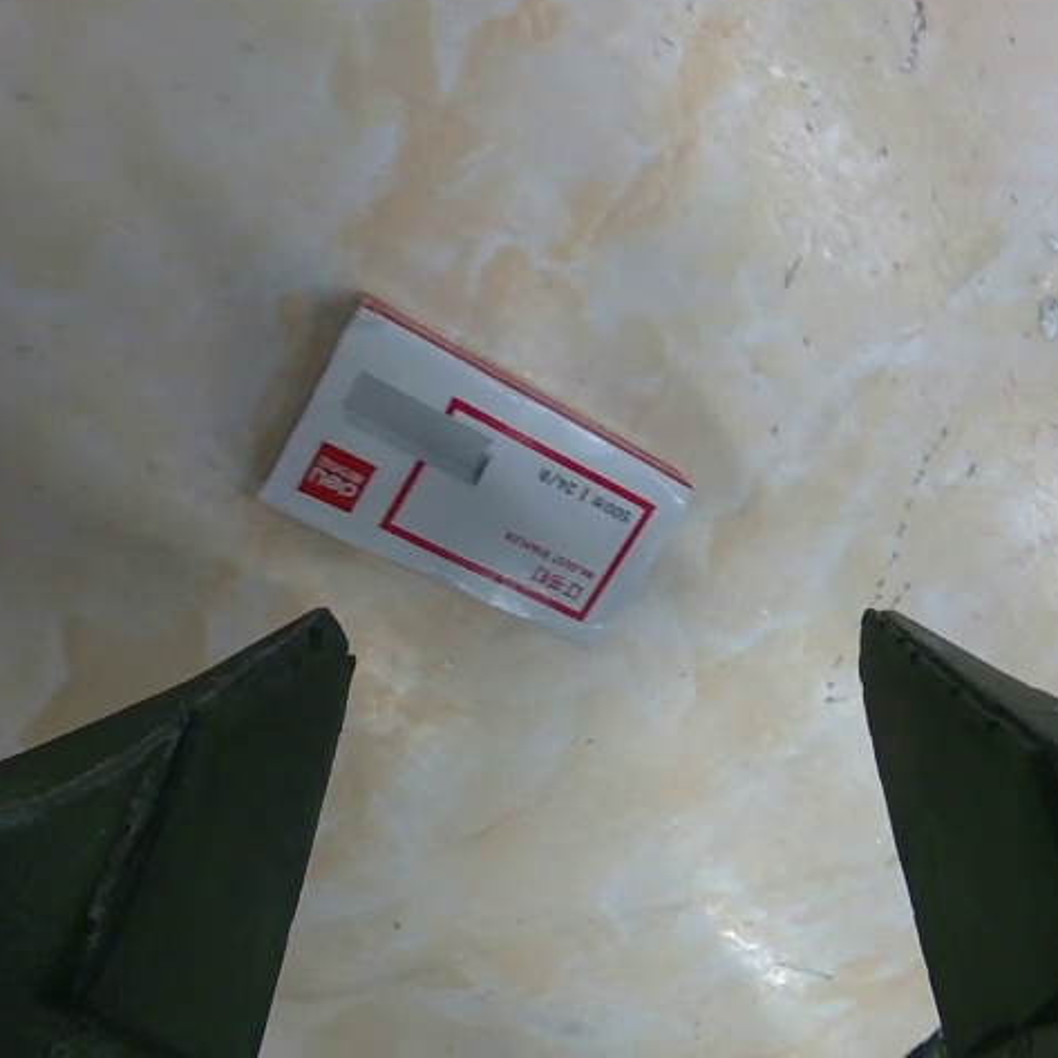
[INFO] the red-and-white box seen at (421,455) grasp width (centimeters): 4.1
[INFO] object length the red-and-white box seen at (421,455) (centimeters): 7.2
